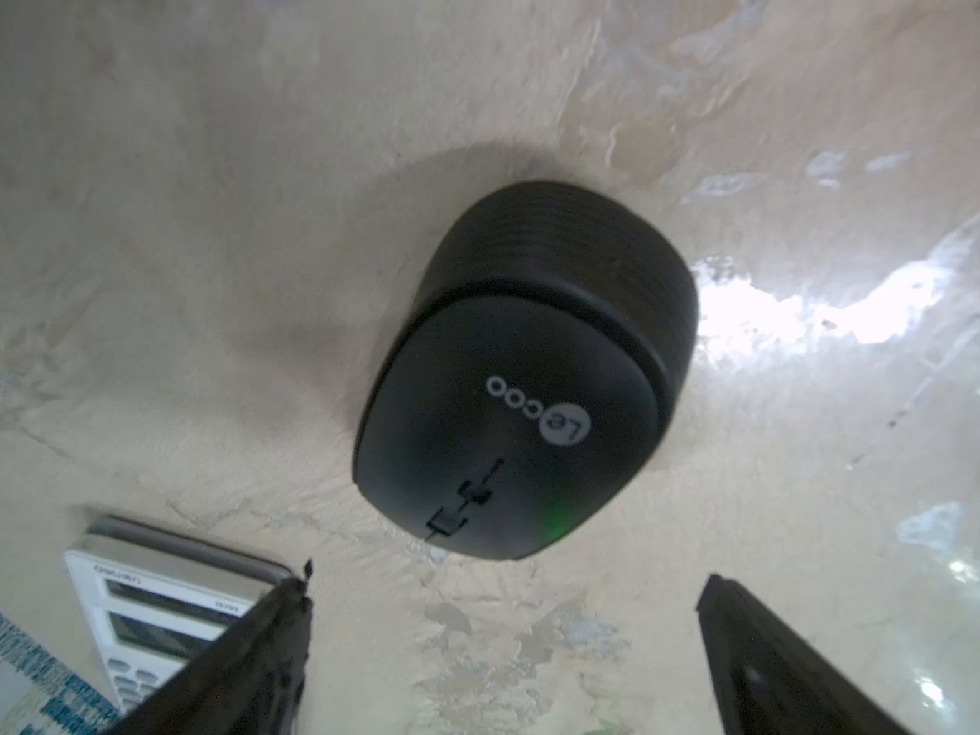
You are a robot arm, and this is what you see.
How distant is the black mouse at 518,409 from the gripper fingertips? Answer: 4.7 centimeters in a straight line.
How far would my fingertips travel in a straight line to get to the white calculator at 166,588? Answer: That's about 13.3 centimeters.
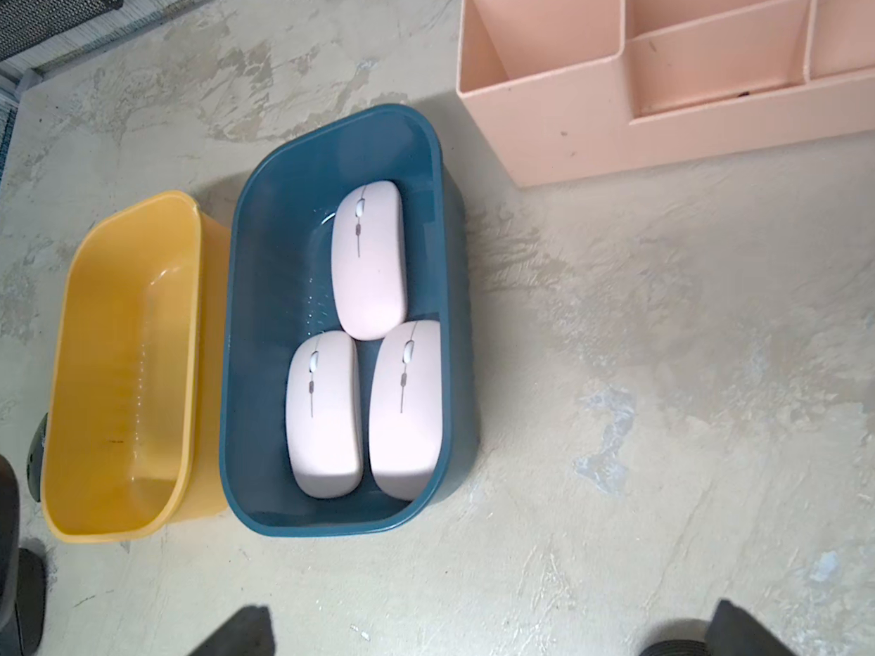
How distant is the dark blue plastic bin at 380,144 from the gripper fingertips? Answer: 31.4 centimeters in a straight line.
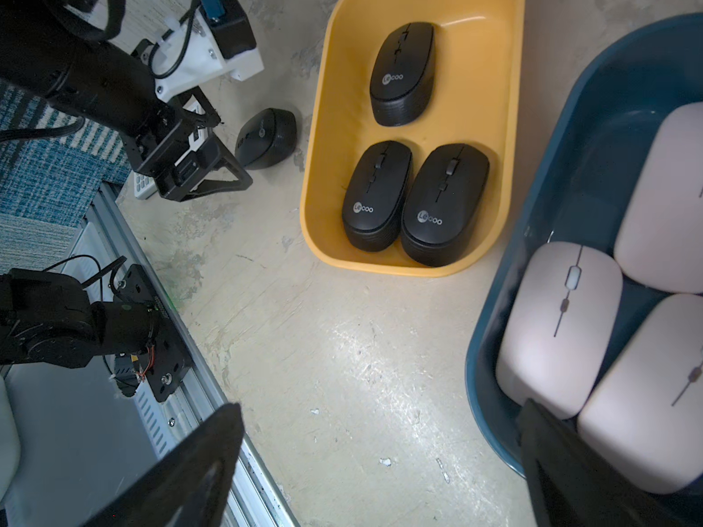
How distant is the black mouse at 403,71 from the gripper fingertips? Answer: 27.0 centimeters in a straight line.
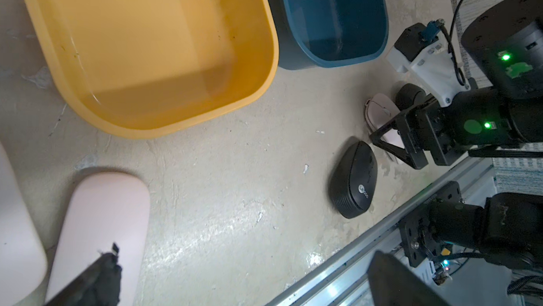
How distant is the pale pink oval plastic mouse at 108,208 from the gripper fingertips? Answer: 14.9 centimeters in a straight line.
